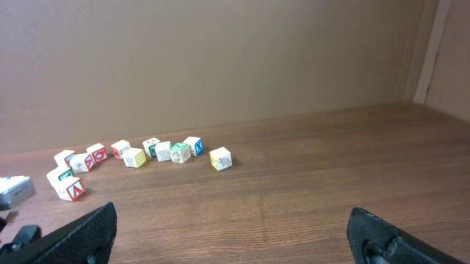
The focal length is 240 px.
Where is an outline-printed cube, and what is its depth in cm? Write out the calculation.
Location: (180, 152)
Endpoints: (170, 153), (189, 153)
Apparent size = 189 - 170 = 19 px
Actual size ≈ 3.9 cm
Distance = focal length * actual size / apparent size = 240 * 3.9 / 19 = 49.3 cm
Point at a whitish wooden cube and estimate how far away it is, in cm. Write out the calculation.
Location: (221, 157)
Endpoints: (217, 149), (224, 168)
Apparent size = sqrt((224 - 217)^2 + (168 - 149)^2) = 20 px
Actual size ≈ 3.9 cm
Distance = focal length * actual size / apparent size = 240 * 3.9 / 20 = 46.8 cm
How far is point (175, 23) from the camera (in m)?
0.527
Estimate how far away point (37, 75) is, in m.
0.549
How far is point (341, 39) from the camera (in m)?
0.573
